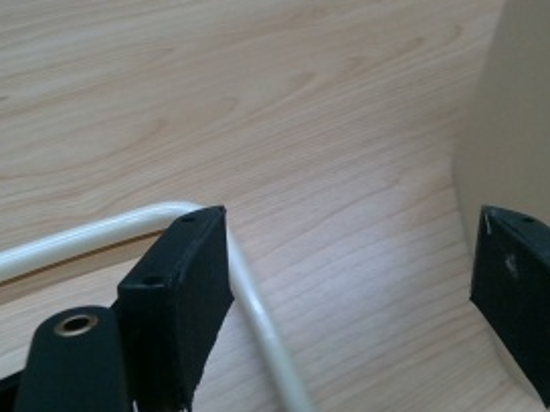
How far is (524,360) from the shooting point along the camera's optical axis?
0.077 m

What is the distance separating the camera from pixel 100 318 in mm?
70

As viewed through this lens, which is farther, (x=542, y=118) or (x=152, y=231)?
(x=152, y=231)

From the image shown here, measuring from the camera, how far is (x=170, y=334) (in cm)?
7.2

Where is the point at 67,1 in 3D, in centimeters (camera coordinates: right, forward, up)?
(-14.5, 32.3, 14.5)

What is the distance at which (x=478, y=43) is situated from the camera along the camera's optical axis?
11.19 inches

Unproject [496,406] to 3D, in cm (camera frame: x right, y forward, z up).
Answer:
(8.1, 15.2, -7.4)

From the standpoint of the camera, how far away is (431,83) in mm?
260

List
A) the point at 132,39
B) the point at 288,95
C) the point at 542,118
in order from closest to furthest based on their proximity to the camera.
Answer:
the point at 542,118 < the point at 288,95 < the point at 132,39

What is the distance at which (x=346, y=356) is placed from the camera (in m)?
0.166

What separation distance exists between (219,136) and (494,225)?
174 mm

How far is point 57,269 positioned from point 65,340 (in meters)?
0.143

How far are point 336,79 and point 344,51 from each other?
29 mm

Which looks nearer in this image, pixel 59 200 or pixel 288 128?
pixel 59 200

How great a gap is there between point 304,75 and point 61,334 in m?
0.229

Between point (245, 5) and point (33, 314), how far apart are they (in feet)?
0.794

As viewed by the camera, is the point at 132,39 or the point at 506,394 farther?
the point at 132,39

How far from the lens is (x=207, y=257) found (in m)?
0.089

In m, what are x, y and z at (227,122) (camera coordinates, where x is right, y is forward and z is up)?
(-0.026, 0.246, 0.046)

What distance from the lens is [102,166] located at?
229 millimetres

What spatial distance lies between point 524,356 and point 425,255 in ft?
0.381

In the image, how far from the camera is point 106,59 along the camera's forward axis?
0.282 m

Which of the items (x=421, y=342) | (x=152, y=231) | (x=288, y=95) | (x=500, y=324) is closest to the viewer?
(x=500, y=324)
